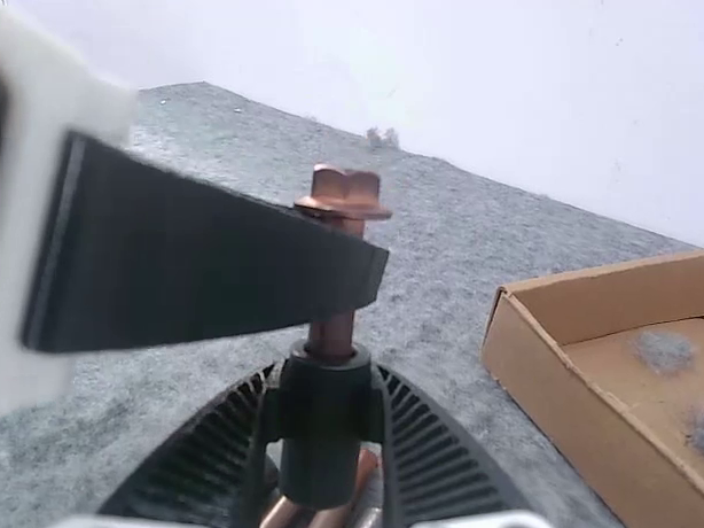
Estimate how far from the lens pixel (436, 332) is.

about 25.5 cm

what is distance of pixel (605, 76) to the camera

about 37.1 cm

Which of pixel (23, 464) and pixel (259, 44) is at the greater distance from the camera?

pixel (259, 44)

